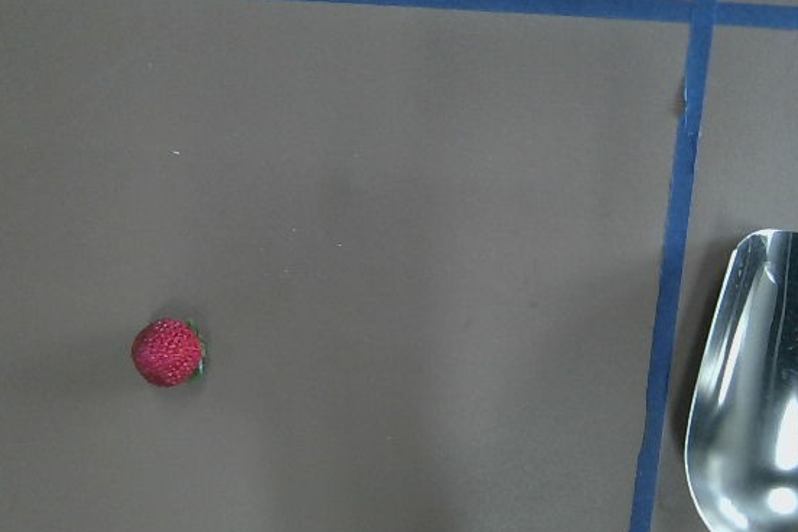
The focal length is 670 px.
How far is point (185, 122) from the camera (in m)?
0.32
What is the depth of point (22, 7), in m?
0.32
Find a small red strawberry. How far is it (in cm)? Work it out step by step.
Position in the image: (168, 349)
Edges: (153, 322), (183, 382)
Apparent size = sqrt((183 - 153)^2 + (382 - 322)^2) = 67 px
True size ≈ 3.1 cm
Depth = focal length * true size / apparent size = 670 * 3.1 / 67 = 31.0 cm
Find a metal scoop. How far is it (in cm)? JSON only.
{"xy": [791, 427], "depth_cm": 29.4}
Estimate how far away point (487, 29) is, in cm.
30.5
